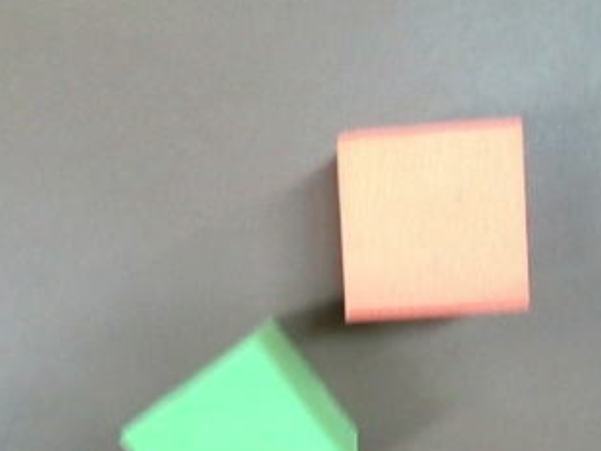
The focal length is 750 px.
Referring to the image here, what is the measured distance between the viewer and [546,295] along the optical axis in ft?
0.98

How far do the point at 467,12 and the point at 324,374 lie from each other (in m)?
0.15

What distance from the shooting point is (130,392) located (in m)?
0.31

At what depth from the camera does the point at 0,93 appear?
0.31 metres

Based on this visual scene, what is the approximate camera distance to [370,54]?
0.30m

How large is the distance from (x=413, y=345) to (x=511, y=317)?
0.132 ft

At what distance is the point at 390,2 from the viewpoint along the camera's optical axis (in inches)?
11.89

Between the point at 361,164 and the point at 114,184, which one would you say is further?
the point at 114,184

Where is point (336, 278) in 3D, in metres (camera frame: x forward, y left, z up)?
(0.303, -0.014, -0.022)

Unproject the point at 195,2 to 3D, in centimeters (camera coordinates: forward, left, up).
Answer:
(30.7, 4.2, 8.9)

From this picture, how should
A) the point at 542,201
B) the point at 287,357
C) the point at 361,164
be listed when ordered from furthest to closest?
the point at 542,201 → the point at 287,357 → the point at 361,164

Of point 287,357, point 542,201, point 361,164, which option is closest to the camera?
point 361,164

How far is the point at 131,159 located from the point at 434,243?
136 millimetres

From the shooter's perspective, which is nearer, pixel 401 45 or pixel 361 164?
pixel 361 164

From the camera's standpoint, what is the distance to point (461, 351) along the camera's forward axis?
0.985ft

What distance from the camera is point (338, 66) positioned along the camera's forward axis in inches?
11.95

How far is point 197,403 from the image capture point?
0.24 meters

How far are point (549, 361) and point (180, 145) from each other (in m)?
0.17

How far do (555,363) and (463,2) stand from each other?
146mm

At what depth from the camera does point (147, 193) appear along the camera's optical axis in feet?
1.01

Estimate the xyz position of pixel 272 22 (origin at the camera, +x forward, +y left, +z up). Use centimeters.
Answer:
(30.5, 1.1, 8.0)

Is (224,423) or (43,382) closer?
(224,423)

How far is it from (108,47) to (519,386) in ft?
0.71
